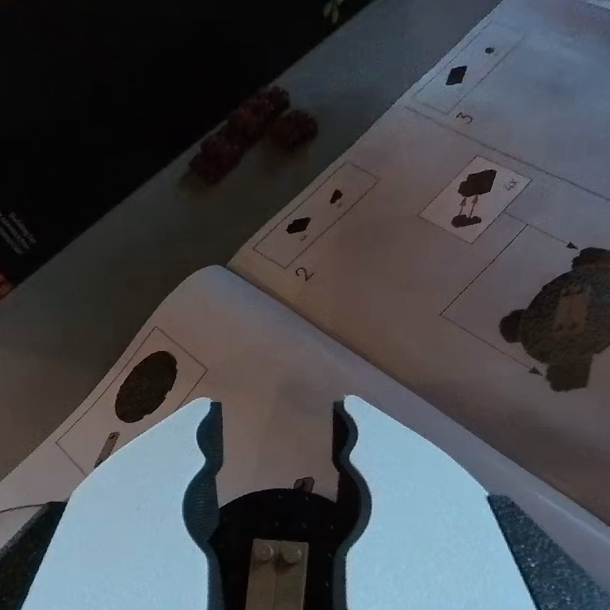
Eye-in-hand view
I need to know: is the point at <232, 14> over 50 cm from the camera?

no

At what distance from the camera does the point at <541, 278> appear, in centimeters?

~19.2 cm

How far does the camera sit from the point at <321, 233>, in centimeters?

~21.8 cm

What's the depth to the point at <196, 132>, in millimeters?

~254 mm

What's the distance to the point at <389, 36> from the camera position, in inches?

~11.0 in

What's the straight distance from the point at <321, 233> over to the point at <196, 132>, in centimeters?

~7.8 cm

